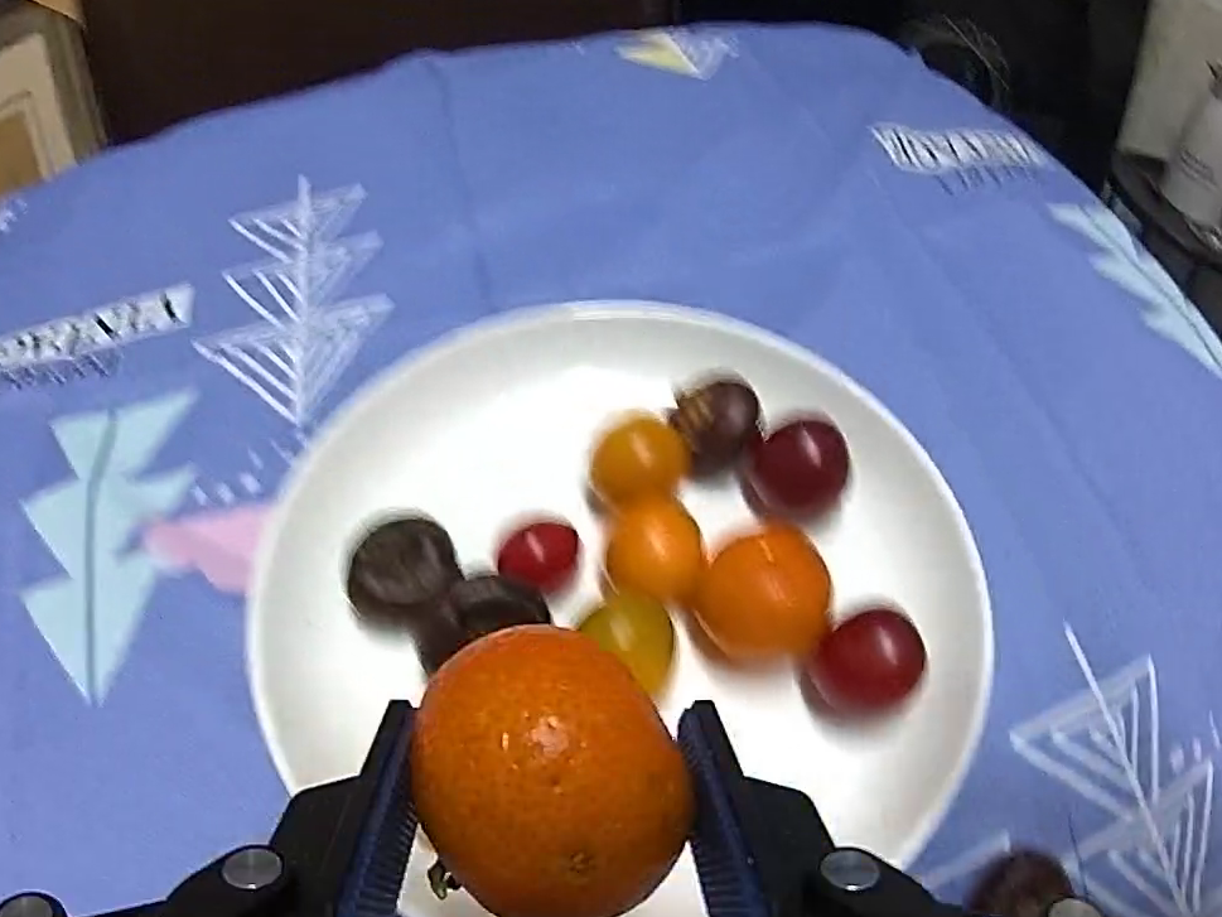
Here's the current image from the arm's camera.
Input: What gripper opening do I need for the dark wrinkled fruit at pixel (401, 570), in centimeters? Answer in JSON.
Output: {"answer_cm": 4.1}
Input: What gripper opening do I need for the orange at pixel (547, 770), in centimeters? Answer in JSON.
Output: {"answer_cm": 3.5}
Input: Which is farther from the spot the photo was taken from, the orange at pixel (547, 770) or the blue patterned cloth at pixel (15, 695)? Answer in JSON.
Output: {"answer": "blue patterned cloth"}
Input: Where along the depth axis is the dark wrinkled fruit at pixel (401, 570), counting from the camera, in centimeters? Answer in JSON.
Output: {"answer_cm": 26.1}
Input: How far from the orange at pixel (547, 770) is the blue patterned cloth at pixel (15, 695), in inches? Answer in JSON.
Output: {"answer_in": 11.5}
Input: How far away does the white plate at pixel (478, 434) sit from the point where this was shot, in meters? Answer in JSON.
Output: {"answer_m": 0.314}
